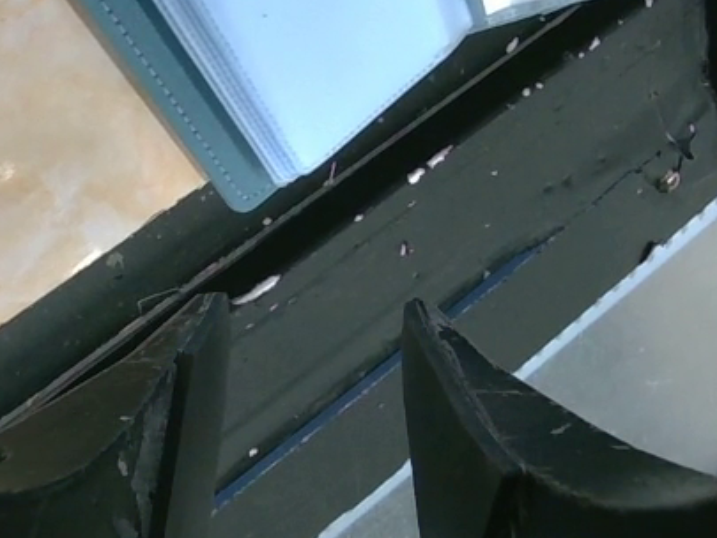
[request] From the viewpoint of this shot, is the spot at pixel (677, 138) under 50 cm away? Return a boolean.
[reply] true
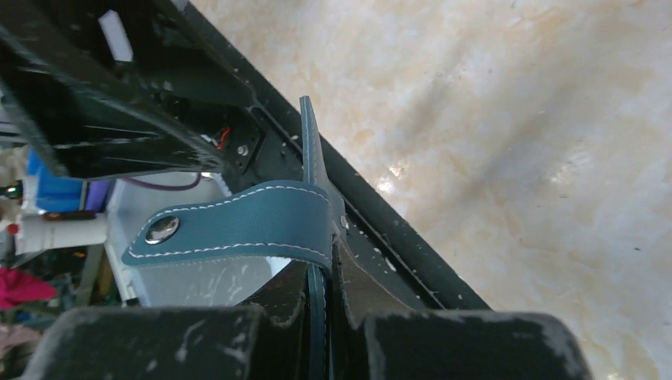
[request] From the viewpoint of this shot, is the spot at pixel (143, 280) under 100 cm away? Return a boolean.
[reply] true
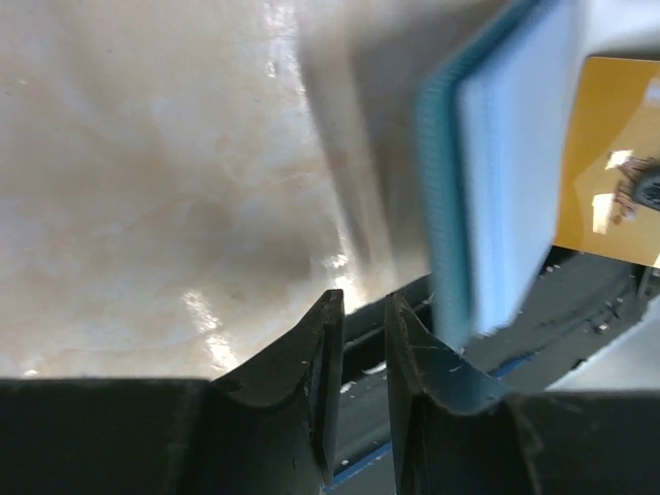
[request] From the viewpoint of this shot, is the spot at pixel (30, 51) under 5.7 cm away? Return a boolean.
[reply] false
